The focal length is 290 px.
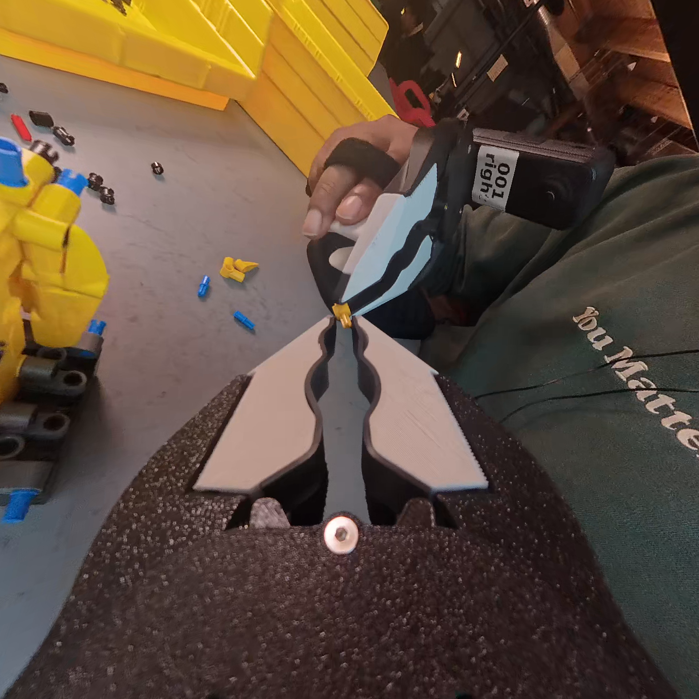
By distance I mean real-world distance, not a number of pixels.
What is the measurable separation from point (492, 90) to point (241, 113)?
556.2 cm

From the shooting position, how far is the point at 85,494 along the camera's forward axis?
0.12 metres

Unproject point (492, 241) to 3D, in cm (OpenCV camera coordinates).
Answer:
(18.6, -14.0, 38.1)

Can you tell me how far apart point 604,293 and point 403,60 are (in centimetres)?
483.5

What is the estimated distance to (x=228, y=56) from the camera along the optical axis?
304mm

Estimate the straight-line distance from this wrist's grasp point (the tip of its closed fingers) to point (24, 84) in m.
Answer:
0.27

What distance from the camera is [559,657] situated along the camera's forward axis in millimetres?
40

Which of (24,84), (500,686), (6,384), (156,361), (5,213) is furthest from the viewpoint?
(24,84)

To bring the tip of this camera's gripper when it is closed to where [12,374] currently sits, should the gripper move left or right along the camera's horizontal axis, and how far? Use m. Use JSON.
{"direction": "left", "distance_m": 0.104}

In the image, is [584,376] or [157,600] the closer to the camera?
[157,600]

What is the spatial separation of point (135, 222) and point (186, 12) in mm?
289

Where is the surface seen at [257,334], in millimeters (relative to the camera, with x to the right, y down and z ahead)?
(-67, -11, 211)

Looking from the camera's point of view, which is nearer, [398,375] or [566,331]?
[398,375]

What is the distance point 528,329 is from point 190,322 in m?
0.27

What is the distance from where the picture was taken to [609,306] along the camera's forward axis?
222mm

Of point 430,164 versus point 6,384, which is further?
point 430,164

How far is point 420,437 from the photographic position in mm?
75

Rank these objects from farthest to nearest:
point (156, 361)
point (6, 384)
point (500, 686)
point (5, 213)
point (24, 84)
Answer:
point (24, 84)
point (156, 361)
point (6, 384)
point (5, 213)
point (500, 686)

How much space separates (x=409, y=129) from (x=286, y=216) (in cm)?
15.7

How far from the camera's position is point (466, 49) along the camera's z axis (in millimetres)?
4015

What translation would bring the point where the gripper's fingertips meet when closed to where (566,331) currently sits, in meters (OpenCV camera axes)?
(0.172, 0.000, 0.080)

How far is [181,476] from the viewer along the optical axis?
0.215ft

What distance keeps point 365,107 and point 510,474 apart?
596 mm

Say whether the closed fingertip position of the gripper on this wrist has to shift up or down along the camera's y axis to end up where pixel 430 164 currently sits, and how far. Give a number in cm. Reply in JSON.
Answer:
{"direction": "up", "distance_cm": 8.7}

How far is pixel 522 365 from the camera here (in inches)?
9.39

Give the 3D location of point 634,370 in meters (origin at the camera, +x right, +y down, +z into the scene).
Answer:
(0.186, 0.013, 0.191)

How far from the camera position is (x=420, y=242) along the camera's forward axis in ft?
0.63
